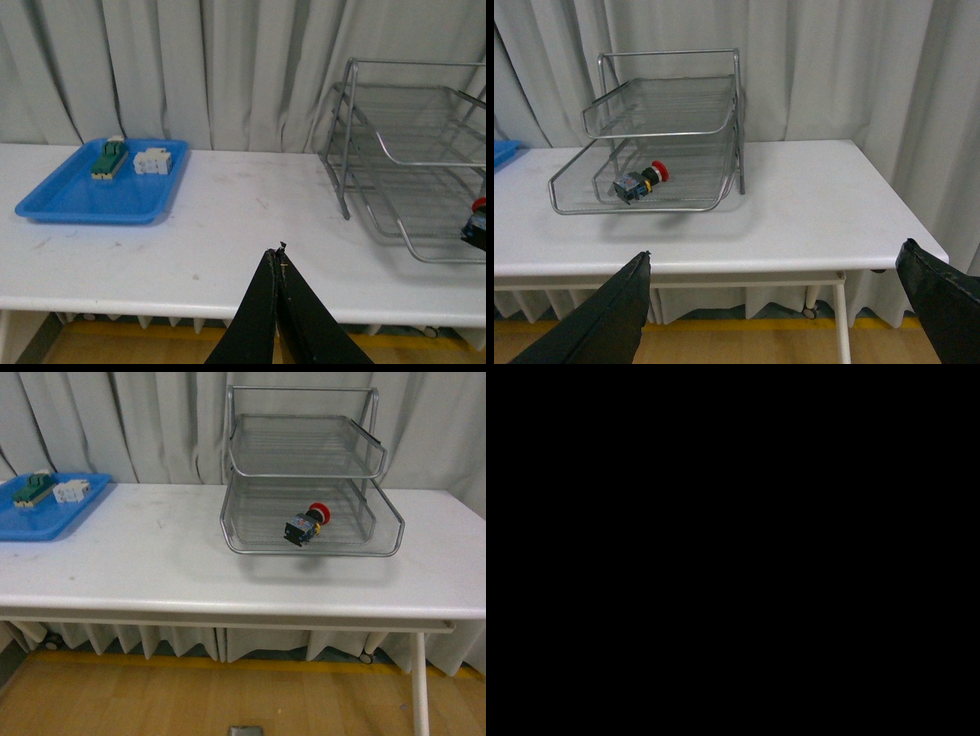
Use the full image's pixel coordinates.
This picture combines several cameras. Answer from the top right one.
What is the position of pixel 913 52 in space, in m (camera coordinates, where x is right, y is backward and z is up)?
(0.373, -0.636, 0.284)

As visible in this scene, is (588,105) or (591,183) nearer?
(591,183)

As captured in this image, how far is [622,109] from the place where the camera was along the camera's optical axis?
66.6 cm

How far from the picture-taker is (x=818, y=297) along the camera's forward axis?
1.10 m

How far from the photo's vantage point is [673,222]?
0.54m

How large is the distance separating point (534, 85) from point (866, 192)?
2.686ft

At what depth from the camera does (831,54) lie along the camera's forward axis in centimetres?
69.5

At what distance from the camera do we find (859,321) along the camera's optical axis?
1127 mm

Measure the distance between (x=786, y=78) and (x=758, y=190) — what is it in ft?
0.99

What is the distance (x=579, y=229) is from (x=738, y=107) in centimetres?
36.8

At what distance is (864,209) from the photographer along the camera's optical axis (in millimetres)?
561

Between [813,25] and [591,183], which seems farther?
[813,25]

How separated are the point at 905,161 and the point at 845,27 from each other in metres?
0.39

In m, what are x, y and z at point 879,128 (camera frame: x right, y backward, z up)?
(0.355, -0.752, 0.143)

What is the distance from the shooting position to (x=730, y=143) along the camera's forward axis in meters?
0.56

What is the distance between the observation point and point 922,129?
75.4 centimetres
